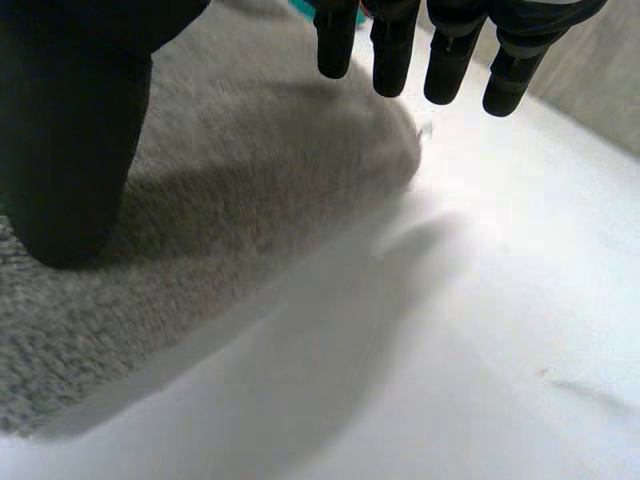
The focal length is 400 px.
point <366, 337> or point <518, 132> in front: Point <366, 337>.
camera-to-point <395, 356> distance: 15.1 cm.
point <96, 435> z-depth: 11.7 cm.
distance camera to point <364, 302>: 16.8 cm.
